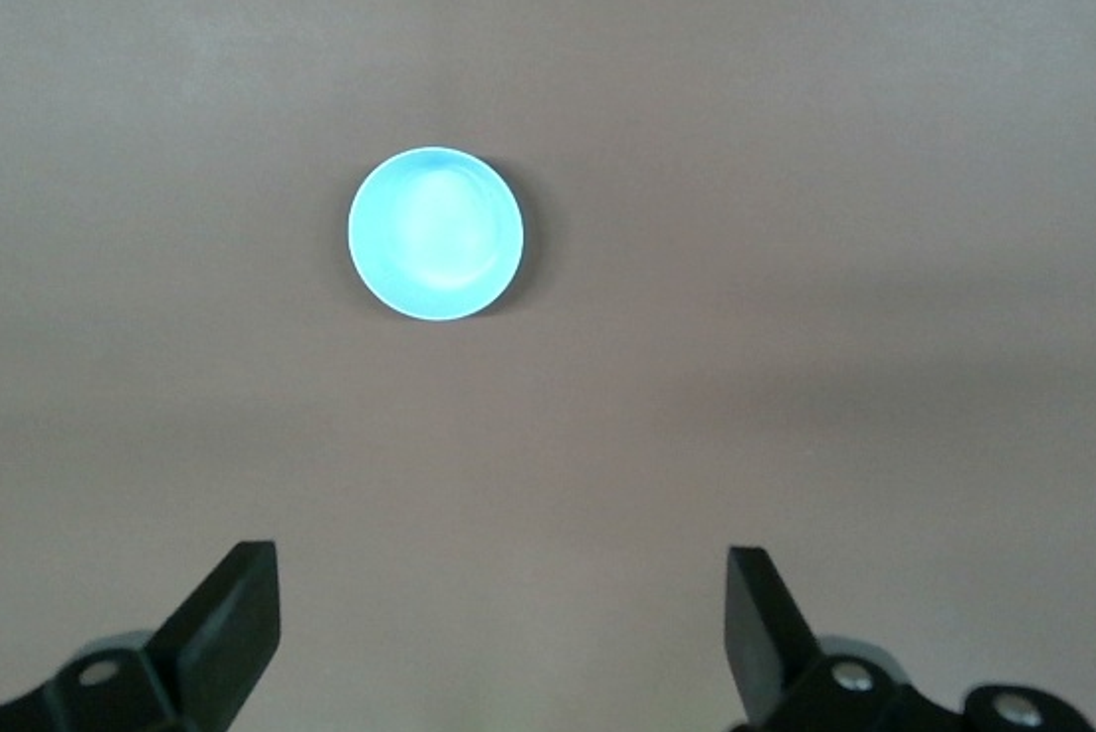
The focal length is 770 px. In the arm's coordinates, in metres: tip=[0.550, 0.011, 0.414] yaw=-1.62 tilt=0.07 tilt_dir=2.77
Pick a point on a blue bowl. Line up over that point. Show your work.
Blue bowl: at (433, 221)
Going straight down, the gripper lands at: (551, 264)
Error right in the picture ≈ -0.087 m
Error up in the picture ≈ 0.034 m
Picture right, in the arm's axes = (cos(yaw), sin(yaw)) = (cos(-1.62), sin(-1.62)) = (-0.049, -0.999)
Picture up, in the arm's axes = (-sin(yaw), cos(yaw)) = (0.999, -0.049)
Move = error right × picture right + error up × picture up = -0.087 × (-0.049, -0.999) + 0.034 × (0.999, -0.049) = (0.038, 0.085) m
Goal = tip + move = (0.550, 0.011) + (0.038, 0.085) = (0.588, 0.096) m
Distance to move = √(0.038² + 0.085²) = 0.093 m
Lined up already (within 0.02 m)? 0.093 ≥ 0.02, so no
